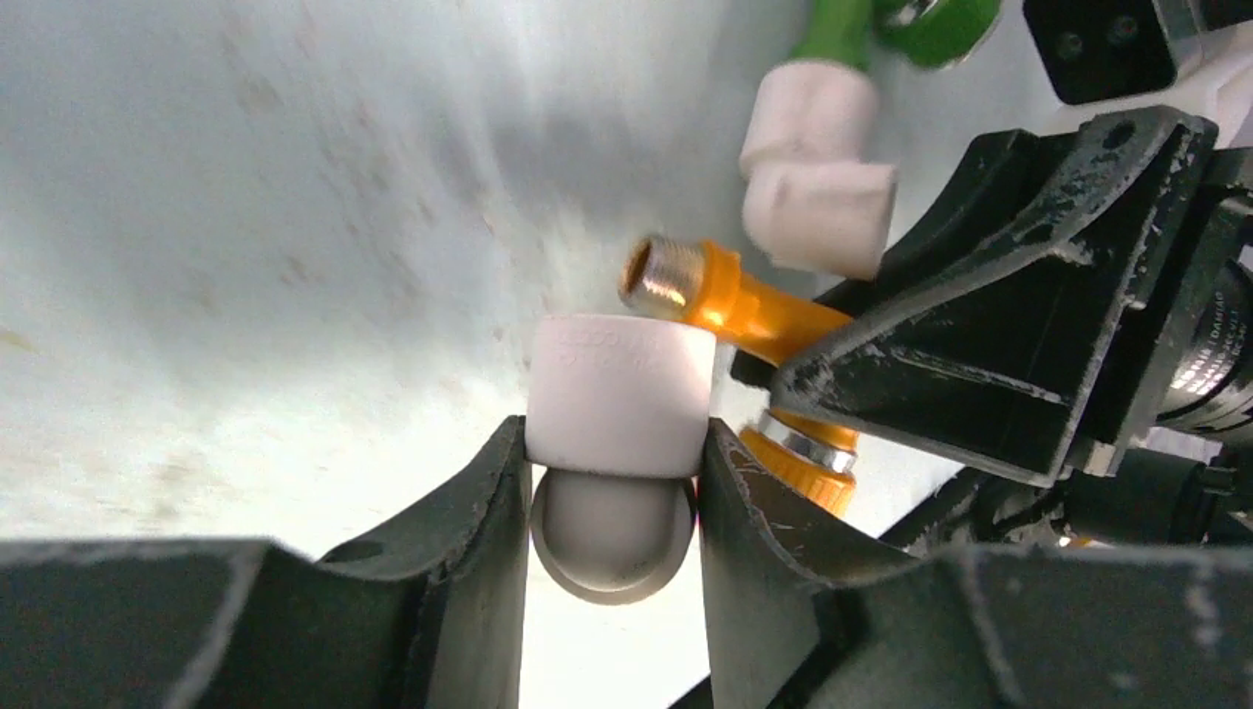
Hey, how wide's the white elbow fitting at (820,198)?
about 4.4 centimetres
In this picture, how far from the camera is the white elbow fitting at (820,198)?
about 17.5 centimetres
